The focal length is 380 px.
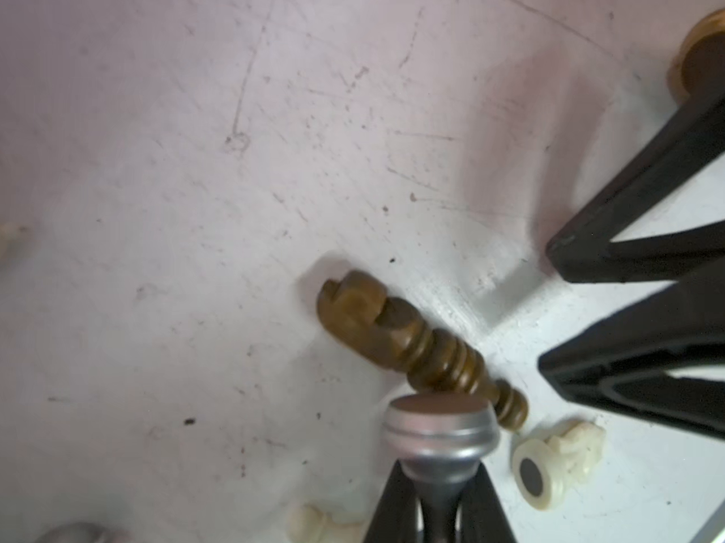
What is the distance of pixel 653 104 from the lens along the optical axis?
0.10m

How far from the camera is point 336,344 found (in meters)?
0.10

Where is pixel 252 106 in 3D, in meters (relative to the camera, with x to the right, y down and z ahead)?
(-0.024, -0.035, 0.092)

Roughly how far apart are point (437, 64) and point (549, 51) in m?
0.03

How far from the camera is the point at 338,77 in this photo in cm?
9.2

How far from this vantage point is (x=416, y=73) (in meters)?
0.09

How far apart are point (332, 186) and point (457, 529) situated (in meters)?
0.08

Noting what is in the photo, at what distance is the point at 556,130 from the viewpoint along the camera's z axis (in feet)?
0.32

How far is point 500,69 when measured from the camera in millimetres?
95

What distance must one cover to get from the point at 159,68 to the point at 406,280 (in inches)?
2.76

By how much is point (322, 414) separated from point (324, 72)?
8.0 cm

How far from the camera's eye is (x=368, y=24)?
91 millimetres

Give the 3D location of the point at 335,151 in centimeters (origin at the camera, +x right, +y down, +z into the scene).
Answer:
(-0.6, -2.7, 9.5)

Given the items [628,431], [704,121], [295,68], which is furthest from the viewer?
[628,431]

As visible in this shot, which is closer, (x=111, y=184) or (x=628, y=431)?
(x=111, y=184)

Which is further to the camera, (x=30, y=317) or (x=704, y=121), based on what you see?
(x=30, y=317)

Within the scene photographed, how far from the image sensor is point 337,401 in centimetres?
10.4

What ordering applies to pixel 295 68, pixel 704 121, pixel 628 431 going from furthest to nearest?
pixel 628 431 → pixel 295 68 → pixel 704 121

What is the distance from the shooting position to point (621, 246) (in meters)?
0.09

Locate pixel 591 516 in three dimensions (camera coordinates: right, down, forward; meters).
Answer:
(0.079, 0.079, 0.120)

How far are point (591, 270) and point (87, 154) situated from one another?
0.391 feet

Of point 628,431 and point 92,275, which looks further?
point 628,431

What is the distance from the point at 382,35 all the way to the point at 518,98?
39 mm
